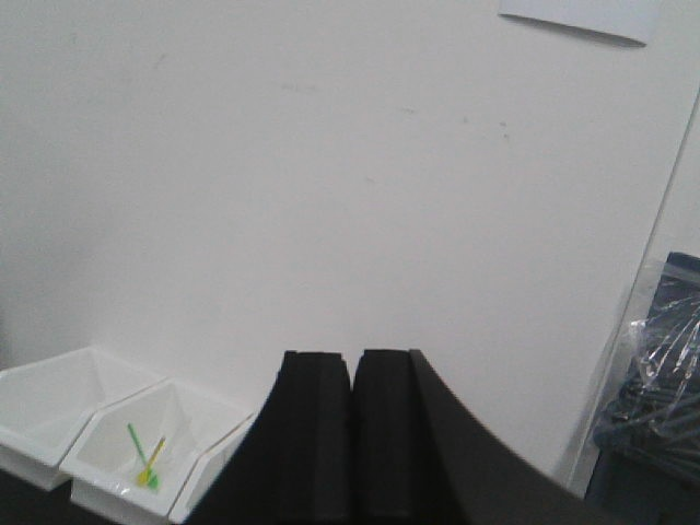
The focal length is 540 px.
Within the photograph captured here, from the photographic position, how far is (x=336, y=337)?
87.2 centimetres

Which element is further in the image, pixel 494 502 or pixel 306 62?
pixel 306 62

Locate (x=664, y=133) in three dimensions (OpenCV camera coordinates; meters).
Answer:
(0.444, -0.161, 0.776)

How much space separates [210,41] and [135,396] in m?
0.58

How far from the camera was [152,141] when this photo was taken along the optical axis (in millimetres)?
921

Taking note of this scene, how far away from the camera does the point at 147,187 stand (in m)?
0.93

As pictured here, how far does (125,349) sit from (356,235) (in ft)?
1.48

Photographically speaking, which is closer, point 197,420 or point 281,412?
point 281,412

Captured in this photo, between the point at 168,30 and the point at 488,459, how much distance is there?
3.210ft

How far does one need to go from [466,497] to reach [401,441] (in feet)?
0.07

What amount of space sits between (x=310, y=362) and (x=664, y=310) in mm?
774

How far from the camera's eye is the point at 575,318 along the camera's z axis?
80.3 centimetres

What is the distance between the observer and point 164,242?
0.92m

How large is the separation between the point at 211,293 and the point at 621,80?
711 millimetres

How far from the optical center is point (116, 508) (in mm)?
700

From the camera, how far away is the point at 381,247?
2.804ft

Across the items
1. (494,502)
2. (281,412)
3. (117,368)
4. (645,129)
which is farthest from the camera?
(117,368)

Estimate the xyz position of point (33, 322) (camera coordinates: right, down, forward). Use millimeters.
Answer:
(-567, 134, 972)

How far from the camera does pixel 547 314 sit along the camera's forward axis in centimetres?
81.1

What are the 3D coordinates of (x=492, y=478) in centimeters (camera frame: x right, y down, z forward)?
(1.8, 3.0, 7.1)

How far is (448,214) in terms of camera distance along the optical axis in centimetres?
83.4

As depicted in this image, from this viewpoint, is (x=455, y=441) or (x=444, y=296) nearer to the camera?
(x=455, y=441)

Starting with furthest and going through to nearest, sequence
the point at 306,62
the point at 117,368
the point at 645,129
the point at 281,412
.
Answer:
the point at 117,368 → the point at 306,62 → the point at 645,129 → the point at 281,412
